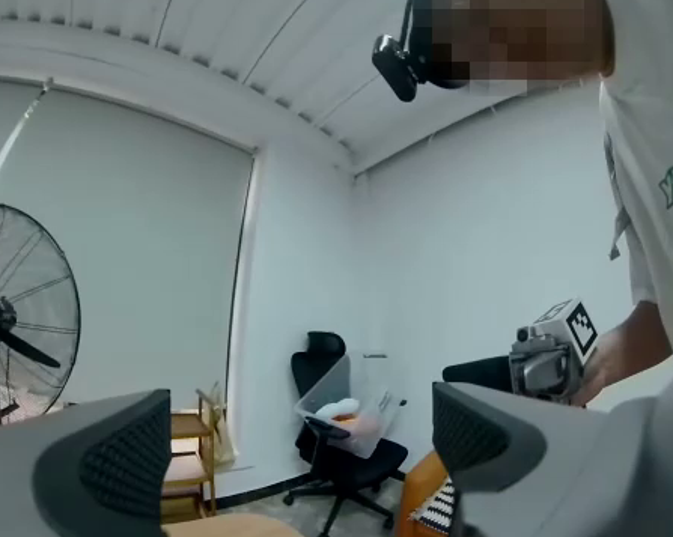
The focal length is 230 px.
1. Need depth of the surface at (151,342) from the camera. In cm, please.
It's roughly 96.5cm from the lens.
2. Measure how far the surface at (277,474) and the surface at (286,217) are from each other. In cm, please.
It's about 174.8cm.
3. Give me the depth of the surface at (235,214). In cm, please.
Around 150.3cm.
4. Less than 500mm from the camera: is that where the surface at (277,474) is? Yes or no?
No.
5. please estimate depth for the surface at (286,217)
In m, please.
That's 1.560m.
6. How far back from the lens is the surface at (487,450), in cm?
6.8cm, roughly.
